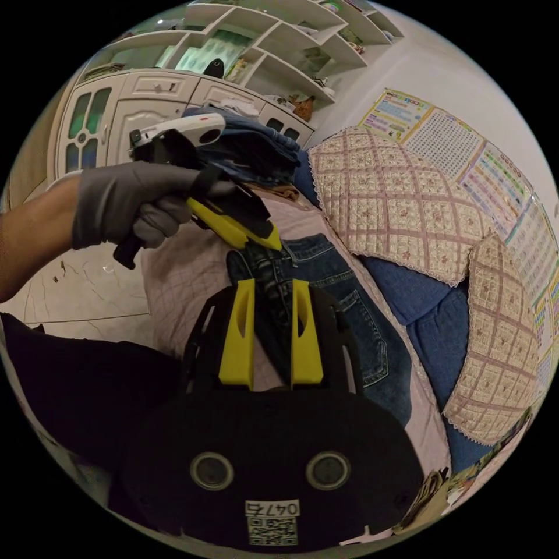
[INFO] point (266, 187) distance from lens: 73.7 centimeters
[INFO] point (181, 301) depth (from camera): 27.0 centimeters
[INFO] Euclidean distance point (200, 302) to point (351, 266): 61.2 centimeters
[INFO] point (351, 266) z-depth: 67.2 centimeters
